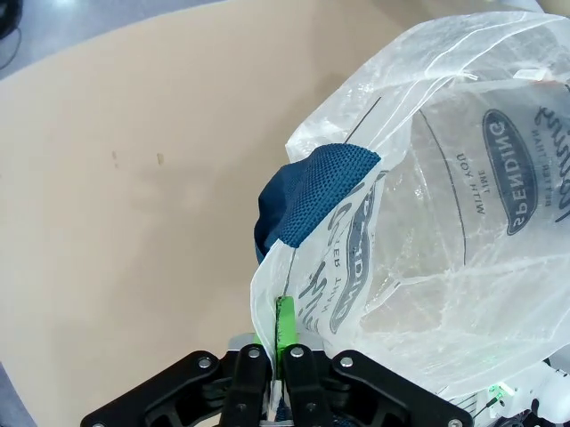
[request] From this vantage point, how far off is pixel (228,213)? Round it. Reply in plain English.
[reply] It's 0.38 meters away.
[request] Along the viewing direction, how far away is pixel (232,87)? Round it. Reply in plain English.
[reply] Pixel (232,87) sits about 0.36 meters away.
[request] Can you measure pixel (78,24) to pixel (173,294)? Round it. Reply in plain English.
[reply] Estimated: 0.41 meters.
